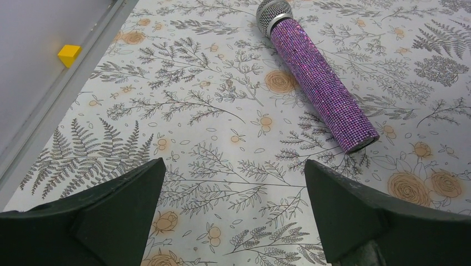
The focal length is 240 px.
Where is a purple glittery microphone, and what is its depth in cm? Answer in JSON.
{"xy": [347, 122], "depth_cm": 23.5}
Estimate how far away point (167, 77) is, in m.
0.307
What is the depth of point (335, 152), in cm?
25.3
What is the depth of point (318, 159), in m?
0.249
